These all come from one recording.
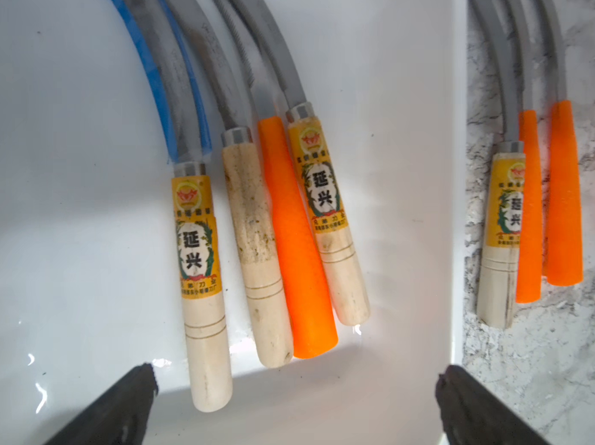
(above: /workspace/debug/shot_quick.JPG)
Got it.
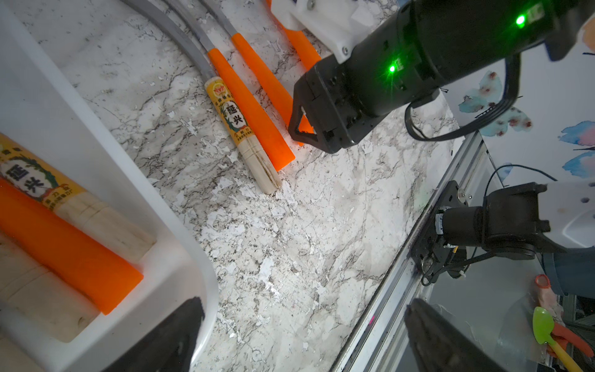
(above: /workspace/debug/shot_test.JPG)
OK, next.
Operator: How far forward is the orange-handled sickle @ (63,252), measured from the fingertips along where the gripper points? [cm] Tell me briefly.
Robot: About 4.8 centimeters along the axis.
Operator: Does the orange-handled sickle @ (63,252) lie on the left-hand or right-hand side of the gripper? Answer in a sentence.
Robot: The answer is left.
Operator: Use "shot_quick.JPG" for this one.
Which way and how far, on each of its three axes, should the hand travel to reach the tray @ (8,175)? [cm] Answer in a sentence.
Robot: You'd move 14.5 centimeters to the left, 3.8 centimeters up and 7.9 centimeters forward.
